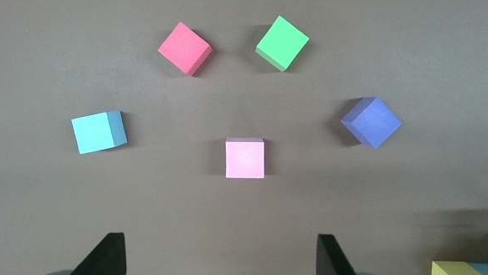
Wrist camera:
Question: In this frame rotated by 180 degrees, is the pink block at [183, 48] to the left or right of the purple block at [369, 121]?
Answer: right

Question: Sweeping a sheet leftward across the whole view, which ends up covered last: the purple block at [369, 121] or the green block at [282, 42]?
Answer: the green block

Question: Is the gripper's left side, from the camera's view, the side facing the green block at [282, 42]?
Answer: no

